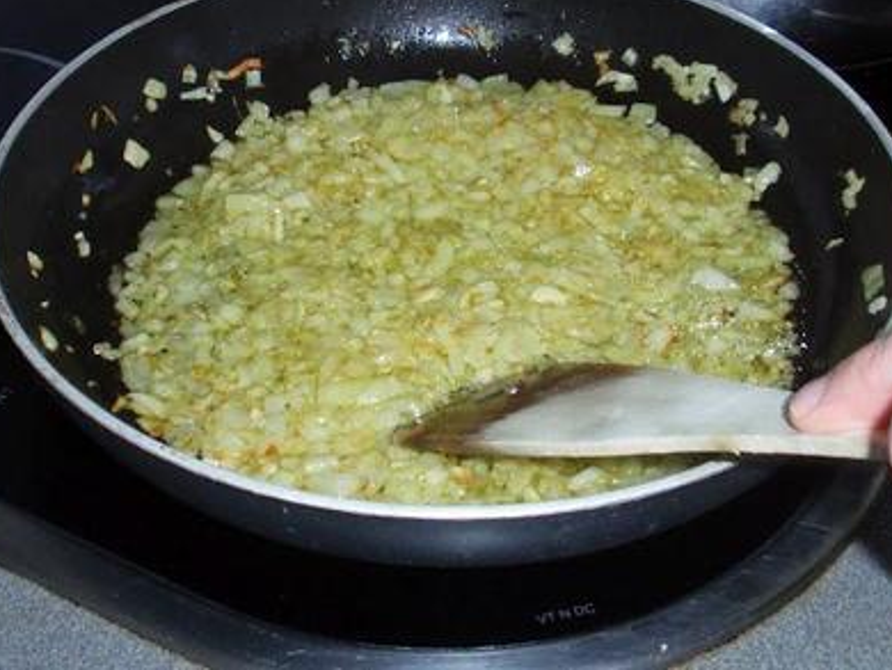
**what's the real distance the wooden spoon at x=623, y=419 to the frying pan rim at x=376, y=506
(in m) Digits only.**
0.063

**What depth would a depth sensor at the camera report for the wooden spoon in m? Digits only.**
0.457

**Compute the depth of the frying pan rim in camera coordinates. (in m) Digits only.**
0.443

